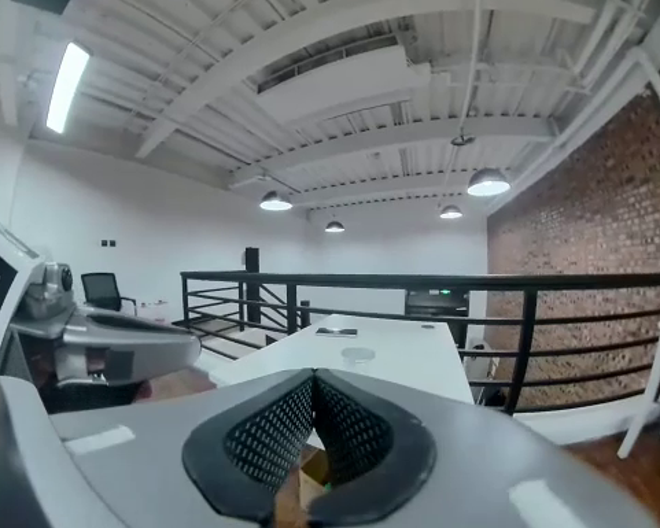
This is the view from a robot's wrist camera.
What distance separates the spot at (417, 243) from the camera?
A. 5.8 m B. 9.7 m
A.
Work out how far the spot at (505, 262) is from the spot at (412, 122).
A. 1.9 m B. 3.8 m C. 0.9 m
B.
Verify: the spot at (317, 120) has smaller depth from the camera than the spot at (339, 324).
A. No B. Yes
A.
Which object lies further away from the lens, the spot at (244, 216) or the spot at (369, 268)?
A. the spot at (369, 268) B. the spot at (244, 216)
A.
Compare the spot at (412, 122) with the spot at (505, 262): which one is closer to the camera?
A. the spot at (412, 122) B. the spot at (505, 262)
A.
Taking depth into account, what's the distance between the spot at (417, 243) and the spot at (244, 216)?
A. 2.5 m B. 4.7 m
B.
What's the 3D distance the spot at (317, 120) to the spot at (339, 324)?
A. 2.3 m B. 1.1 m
A.
